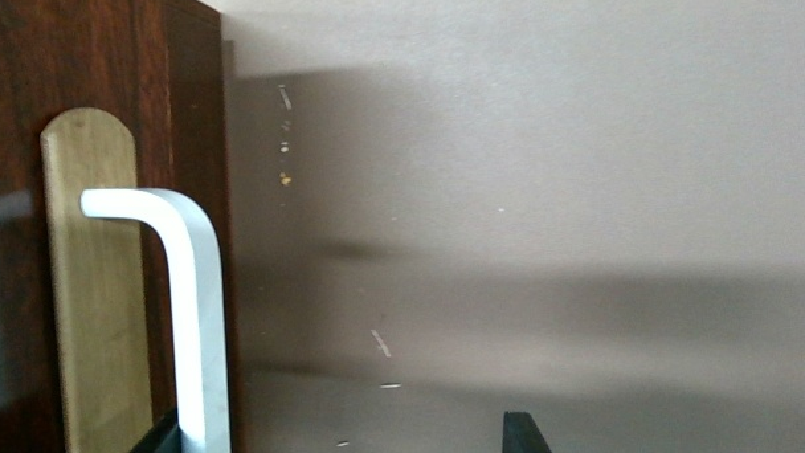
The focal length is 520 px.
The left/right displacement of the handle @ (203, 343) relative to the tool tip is 0.036 m to the left.
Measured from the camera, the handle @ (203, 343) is 0.130 m away.
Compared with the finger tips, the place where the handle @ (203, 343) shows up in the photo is higher.
